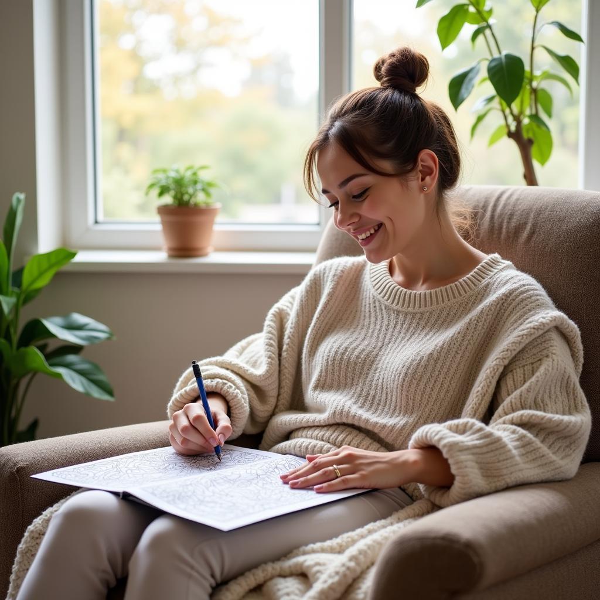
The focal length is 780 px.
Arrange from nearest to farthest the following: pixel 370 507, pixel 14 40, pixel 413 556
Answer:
pixel 413 556 → pixel 370 507 → pixel 14 40

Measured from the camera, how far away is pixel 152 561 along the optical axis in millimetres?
1093

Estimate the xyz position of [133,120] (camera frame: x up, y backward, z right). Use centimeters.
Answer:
(57, -251, -53)

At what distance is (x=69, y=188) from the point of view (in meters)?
2.48

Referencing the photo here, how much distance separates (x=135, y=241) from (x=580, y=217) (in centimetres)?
150

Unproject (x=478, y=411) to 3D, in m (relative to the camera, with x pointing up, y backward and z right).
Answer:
(-0.18, -1.27, 0.29)

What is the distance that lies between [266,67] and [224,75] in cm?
14

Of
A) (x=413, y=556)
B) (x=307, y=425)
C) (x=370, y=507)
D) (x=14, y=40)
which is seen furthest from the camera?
(x=14, y=40)

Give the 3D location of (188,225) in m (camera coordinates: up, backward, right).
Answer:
(0.22, -2.31, -0.33)

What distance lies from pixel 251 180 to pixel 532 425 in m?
1.53

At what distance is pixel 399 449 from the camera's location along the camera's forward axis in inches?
54.4

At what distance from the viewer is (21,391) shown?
7.91 feet

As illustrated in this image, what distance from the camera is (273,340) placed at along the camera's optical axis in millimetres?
1646

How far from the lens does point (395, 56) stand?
4.86 ft

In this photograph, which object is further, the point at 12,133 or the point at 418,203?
the point at 12,133

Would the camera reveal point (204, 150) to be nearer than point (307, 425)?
No

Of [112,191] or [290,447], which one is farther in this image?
[112,191]

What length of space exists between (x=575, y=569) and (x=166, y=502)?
1.99 feet

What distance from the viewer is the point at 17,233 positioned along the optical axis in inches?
90.3

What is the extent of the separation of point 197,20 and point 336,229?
1032mm

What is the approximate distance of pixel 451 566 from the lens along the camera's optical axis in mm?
943

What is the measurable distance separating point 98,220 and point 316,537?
5.37ft

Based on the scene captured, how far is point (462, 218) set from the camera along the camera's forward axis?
162cm
